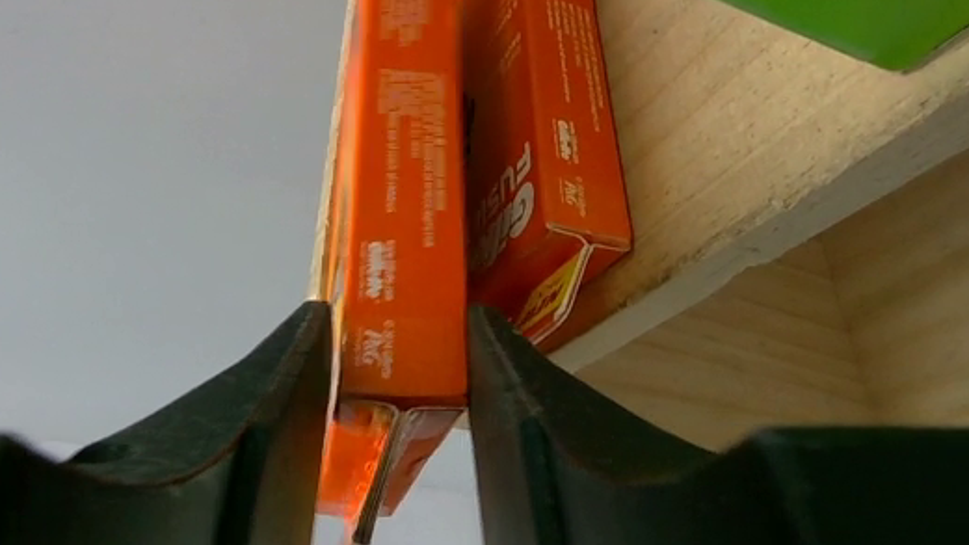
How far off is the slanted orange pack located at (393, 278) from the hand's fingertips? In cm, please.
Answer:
0.8
